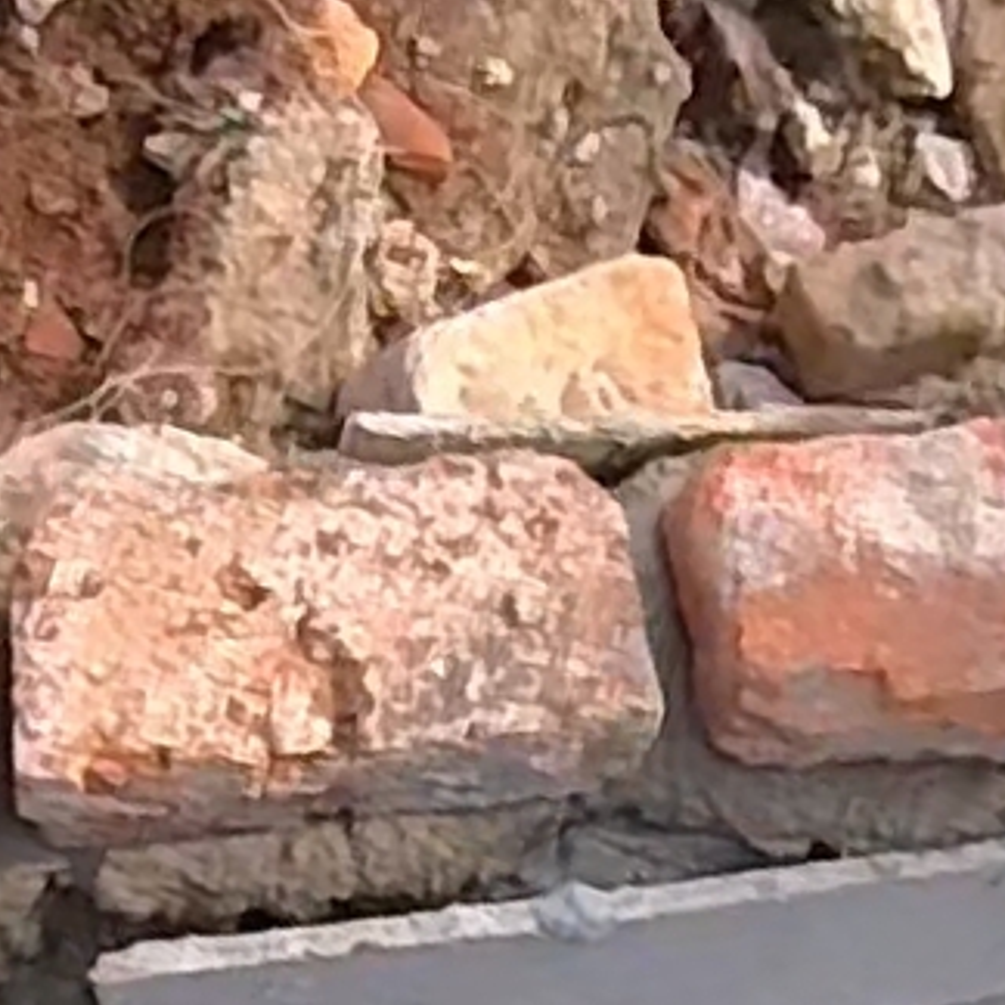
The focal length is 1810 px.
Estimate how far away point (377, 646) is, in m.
0.442
